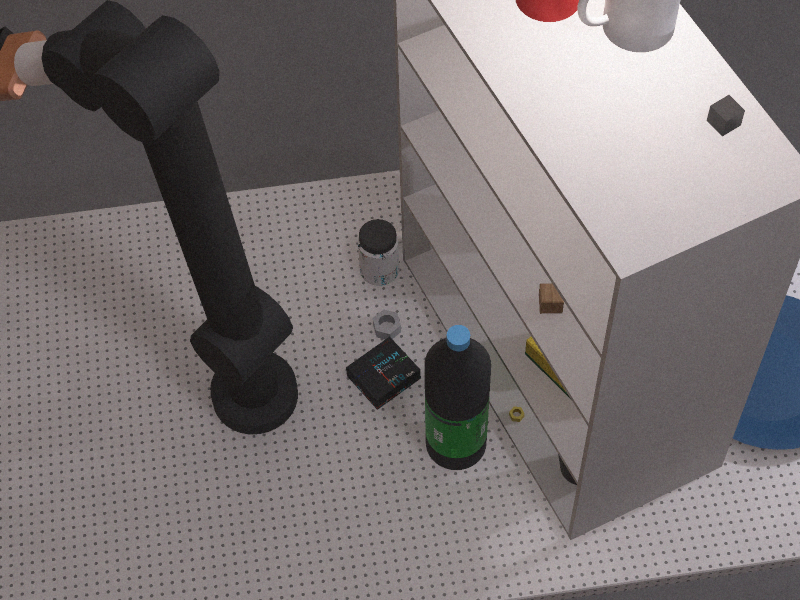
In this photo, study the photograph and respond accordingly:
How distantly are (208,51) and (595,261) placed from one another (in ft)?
1.626

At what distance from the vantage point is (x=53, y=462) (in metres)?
2.196

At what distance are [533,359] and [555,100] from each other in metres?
0.500

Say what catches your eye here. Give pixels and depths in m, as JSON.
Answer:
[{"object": "bottle", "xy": [457, 400], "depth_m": 1.992}, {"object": "box", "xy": [383, 373], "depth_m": 2.227}]

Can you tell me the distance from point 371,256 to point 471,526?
0.430m

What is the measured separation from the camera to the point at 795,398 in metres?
2.219

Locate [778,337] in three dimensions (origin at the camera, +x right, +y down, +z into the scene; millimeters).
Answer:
(565, 56, 2273)

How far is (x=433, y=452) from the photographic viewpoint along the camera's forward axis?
216.0 cm

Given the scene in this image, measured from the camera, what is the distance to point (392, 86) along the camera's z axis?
358.0 cm

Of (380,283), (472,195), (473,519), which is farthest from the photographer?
(380,283)

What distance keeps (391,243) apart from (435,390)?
0.338 m

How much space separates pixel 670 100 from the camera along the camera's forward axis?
5.409 ft

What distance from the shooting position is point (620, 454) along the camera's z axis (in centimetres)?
193.6

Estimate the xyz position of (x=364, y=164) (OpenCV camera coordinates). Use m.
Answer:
(-0.081, -0.308, 3.464)

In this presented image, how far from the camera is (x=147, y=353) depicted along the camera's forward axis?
2.287 metres

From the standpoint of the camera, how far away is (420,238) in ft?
7.615

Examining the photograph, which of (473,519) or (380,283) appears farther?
(380,283)

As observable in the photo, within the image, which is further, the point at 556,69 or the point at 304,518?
the point at 304,518
